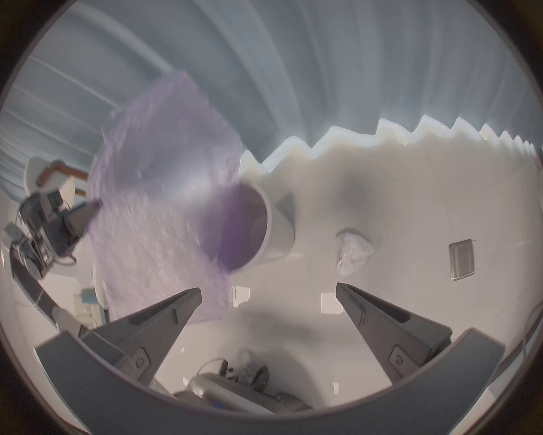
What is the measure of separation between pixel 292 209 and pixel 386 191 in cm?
32.3

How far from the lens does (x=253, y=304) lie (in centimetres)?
49.8

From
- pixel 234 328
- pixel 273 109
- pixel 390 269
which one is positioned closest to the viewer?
pixel 390 269

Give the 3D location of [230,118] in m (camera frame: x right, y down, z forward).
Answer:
(-0.114, -0.290, 0.365)

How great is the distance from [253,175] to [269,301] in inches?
20.16

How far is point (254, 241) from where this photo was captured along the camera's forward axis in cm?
53.4

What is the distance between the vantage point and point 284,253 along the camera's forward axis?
0.447m

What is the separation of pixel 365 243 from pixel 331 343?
329 millimetres

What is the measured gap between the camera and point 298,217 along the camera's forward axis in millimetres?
499

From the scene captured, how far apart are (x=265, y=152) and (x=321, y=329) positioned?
64.7 cm

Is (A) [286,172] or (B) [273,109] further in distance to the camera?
(A) [286,172]

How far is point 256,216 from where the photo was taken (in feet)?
1.678

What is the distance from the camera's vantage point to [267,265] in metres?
0.510

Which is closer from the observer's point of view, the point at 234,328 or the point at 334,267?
the point at 334,267

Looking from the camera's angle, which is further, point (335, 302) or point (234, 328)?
point (234, 328)

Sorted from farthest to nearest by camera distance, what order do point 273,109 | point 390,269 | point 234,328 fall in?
point 234,328, point 273,109, point 390,269

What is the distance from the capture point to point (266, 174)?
60.4 centimetres

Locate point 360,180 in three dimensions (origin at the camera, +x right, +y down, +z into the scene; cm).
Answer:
(29.9, -12.6, 42.8)

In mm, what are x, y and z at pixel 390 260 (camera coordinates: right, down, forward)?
(350, 121, 339)

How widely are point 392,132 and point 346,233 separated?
1.418 feet

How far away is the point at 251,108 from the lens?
1.243ft

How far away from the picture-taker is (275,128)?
0.481 meters

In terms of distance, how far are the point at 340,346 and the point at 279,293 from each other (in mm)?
270
